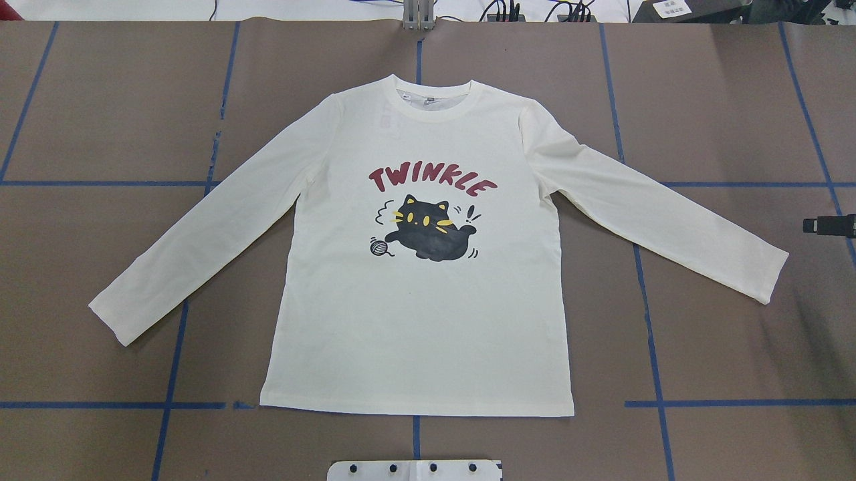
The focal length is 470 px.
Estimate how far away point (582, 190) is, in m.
0.896
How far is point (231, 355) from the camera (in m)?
0.784
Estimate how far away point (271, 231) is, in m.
0.860
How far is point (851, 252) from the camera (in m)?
0.857
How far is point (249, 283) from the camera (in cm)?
82.4
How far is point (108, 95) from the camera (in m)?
0.967
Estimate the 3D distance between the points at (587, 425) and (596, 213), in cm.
37.5
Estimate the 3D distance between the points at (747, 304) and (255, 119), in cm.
98.5
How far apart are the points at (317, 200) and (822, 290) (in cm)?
92.5
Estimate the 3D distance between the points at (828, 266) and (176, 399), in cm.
116.1
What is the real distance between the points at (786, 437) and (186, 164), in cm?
115.5
